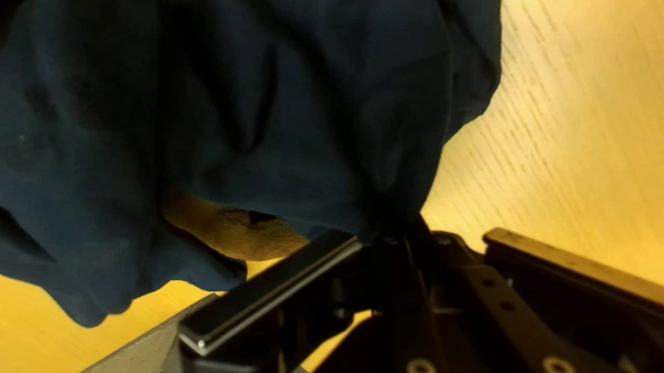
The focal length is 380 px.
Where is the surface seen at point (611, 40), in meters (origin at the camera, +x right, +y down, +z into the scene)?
(0.156, -0.083, 0.214)

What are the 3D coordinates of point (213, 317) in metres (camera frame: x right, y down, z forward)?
(-0.029, 0.031, 0.092)

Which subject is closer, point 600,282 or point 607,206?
point 600,282

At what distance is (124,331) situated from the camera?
34.1 centimetres

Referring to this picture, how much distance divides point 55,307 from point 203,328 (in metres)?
0.329

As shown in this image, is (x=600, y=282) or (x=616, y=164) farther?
(x=616, y=164)

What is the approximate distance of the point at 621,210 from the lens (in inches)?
10.38

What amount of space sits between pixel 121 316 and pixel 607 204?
39.3 centimetres

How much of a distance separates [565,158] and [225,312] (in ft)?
0.788

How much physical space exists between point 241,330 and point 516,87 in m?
0.213

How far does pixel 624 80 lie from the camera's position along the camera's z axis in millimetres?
223

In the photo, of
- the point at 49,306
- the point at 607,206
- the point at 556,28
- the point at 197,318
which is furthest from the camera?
the point at 49,306

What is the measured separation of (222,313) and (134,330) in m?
0.304

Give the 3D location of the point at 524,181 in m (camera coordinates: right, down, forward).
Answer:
(0.129, -0.005, 0.257)

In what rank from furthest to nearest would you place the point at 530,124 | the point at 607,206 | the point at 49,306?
the point at 49,306 > the point at 607,206 > the point at 530,124

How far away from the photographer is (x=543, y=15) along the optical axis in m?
0.210

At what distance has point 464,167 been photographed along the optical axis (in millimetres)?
254

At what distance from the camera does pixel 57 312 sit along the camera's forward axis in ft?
1.091

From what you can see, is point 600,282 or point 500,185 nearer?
point 600,282

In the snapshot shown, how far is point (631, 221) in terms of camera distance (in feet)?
0.877

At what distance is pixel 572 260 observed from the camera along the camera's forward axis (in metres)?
0.113

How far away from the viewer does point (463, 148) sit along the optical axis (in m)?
0.248
